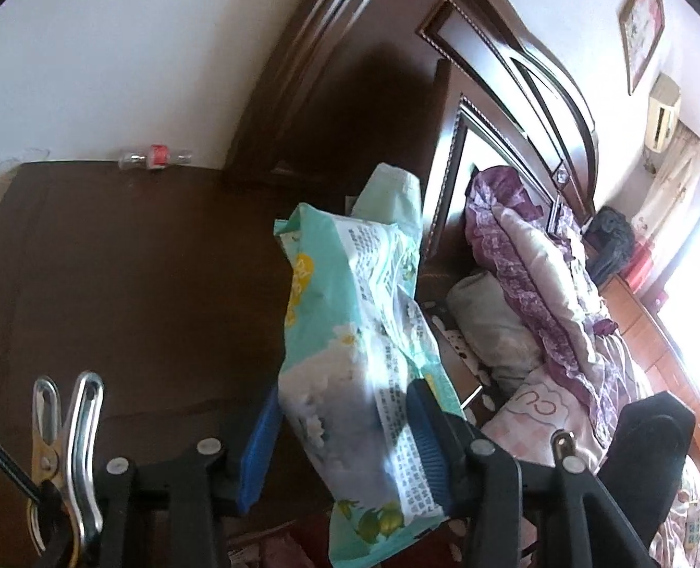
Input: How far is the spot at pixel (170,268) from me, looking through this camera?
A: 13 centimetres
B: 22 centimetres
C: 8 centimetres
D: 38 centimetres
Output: B
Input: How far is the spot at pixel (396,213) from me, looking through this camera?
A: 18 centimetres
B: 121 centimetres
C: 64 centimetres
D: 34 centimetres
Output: A
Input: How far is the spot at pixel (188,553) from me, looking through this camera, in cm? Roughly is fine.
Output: 4 centimetres
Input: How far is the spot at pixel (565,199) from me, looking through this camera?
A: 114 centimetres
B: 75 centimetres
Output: A
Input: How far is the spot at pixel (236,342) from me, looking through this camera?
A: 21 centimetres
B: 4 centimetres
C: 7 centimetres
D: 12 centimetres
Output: A
